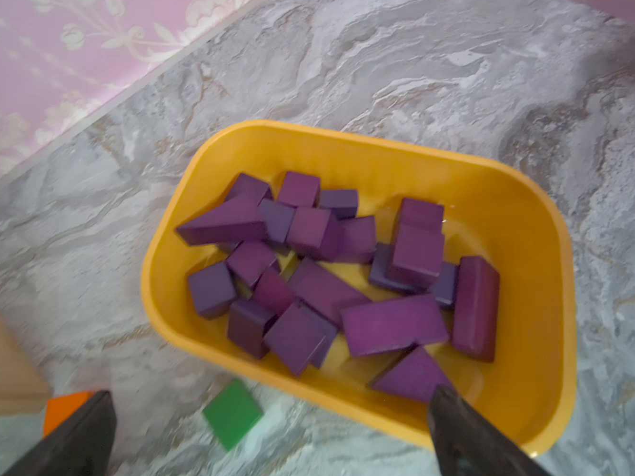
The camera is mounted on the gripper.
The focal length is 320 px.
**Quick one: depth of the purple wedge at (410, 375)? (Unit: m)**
It's about 0.209m away.

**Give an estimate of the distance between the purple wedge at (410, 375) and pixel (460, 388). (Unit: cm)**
The distance is about 4.7cm.

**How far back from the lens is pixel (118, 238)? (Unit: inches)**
Estimated at 10.9in.

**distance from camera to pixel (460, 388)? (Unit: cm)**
It's 23.2cm away.

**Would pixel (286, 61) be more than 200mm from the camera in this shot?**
Yes

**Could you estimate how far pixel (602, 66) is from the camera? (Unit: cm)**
I'd say 34.1cm.

